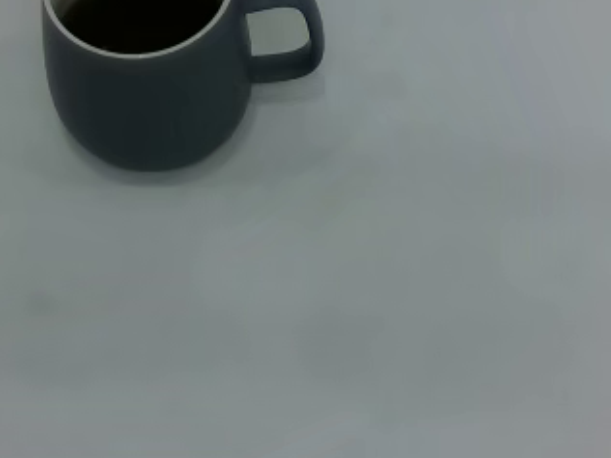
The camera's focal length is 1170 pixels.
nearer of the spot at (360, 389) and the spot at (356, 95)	The spot at (360, 389)
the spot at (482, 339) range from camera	53 centimeters
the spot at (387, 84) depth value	60 centimeters
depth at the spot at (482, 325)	53 centimeters
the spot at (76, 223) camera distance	54 centimeters
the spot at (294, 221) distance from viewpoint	55 centimeters
